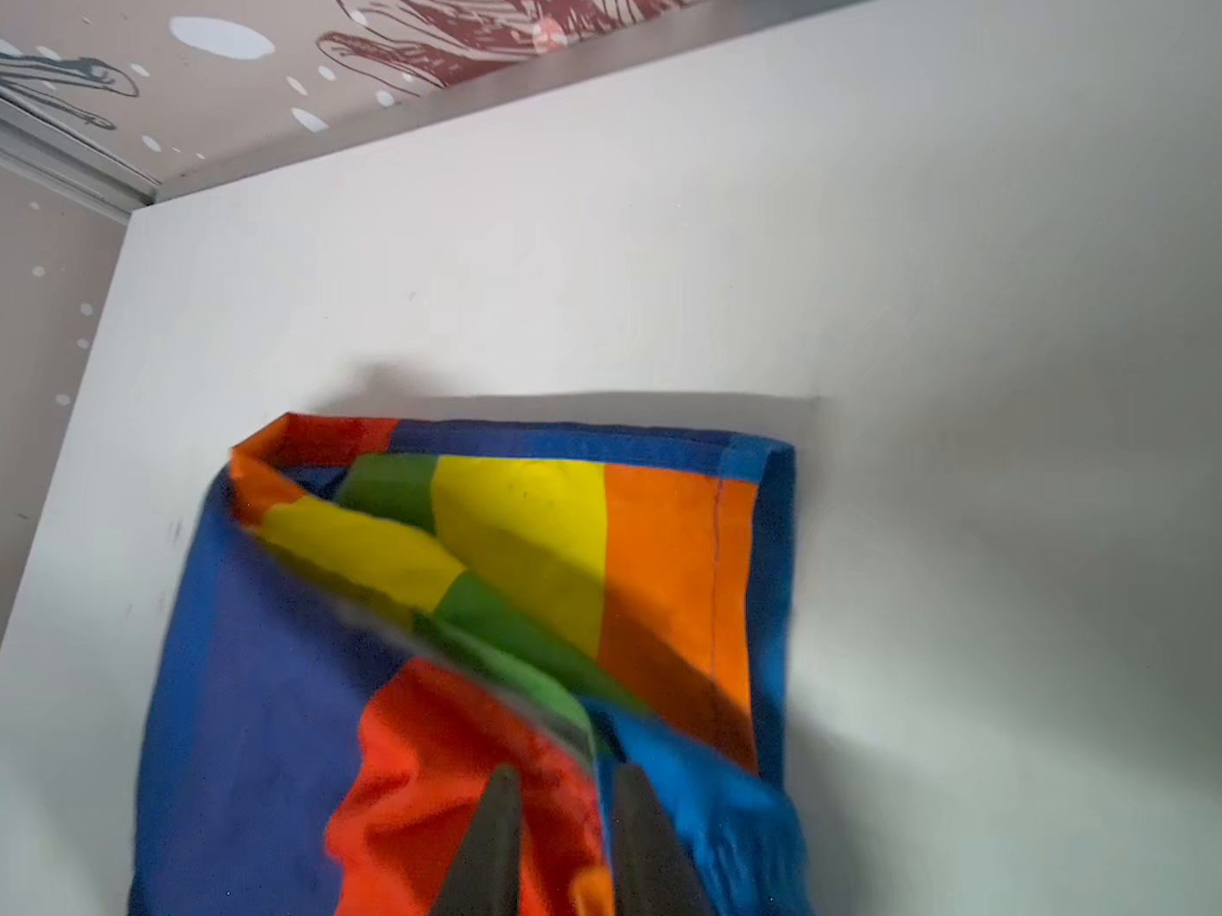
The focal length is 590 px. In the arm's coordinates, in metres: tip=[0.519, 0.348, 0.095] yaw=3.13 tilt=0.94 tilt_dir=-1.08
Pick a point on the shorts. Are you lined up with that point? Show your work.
Shorts: at (502, 578)
Going straight down, the gripper lands at: (679, 756)
Error right in the picture ≈ -0.065 m
Error up in the picture ≈ 0.044 m
Picture right, in the arm's axes = (cos(yaw), sin(yaw)) = (cos(3.13), sin(3.13)) = (-1.000, 0.012)
Picture up, in the arm's axes = (-sin(yaw), cos(yaw)) = (-0.012, -1.000)
Move = error right × picture right + error up × picture up = -0.065 × (-1.000, 0.012) + 0.044 × (-0.012, -1.000) = (0.064, -0.045) m
Target = tip + move = (0.519, 0.348) + (0.064, -0.045) = (0.583, 0.303) m
Distance to move = √(0.064² + (-0.045)²) = 0.078 m
Lined up (within 0.02 m)? 0.078 ≥ 0.02, so no
